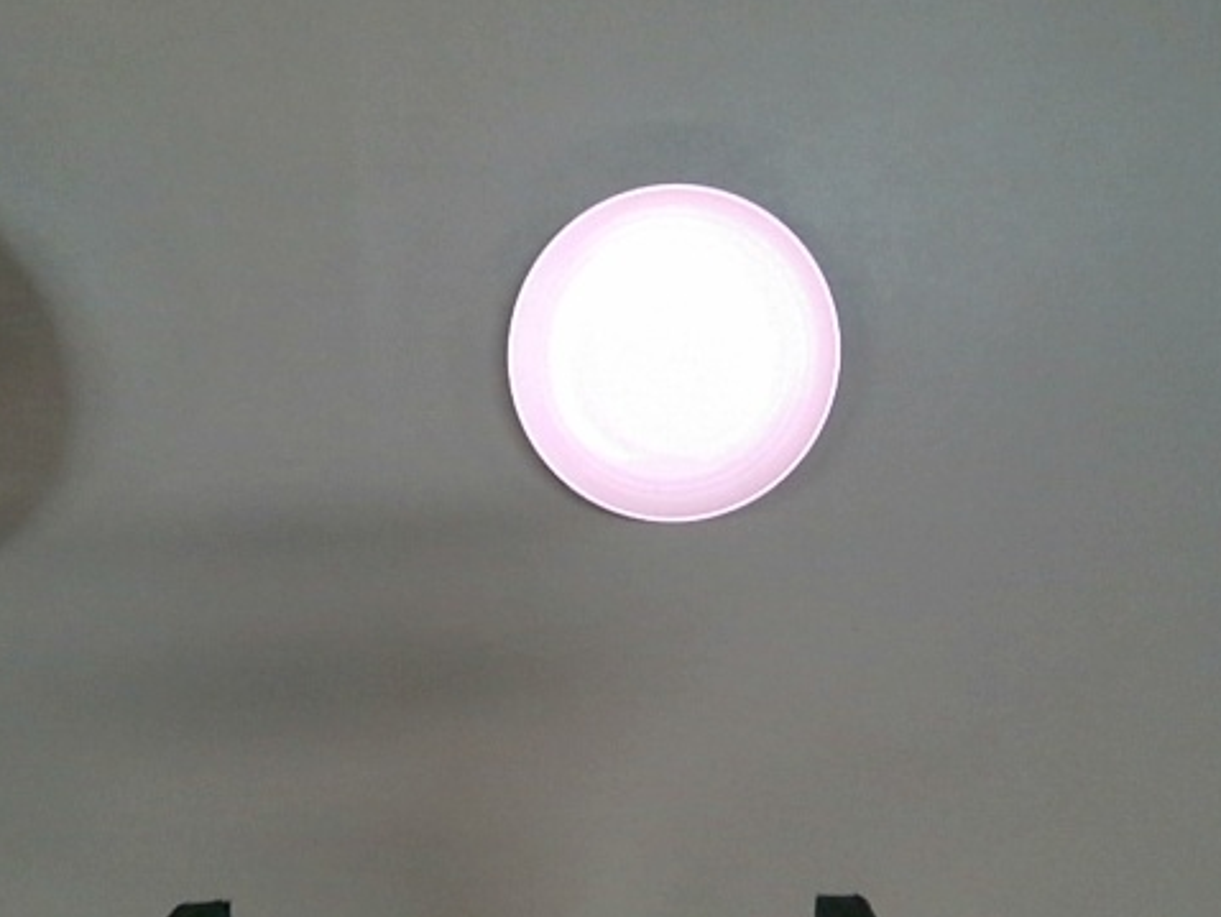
[request] Can you estimate how wide the pink plate actually is?
[reply] Approximately 196 millimetres
